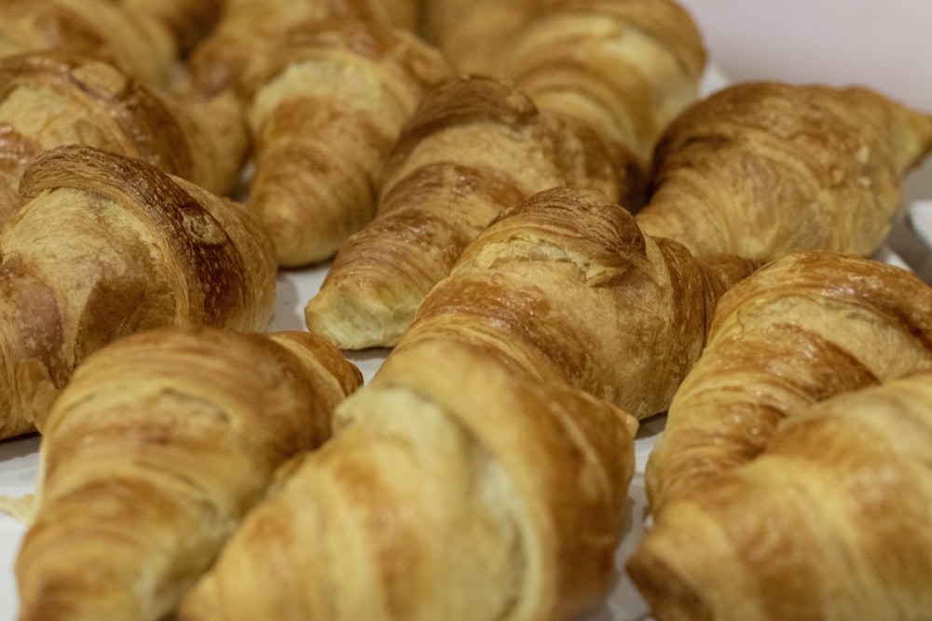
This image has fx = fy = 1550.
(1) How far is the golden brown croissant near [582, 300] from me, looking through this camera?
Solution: Its depth is about 424 millimeters.
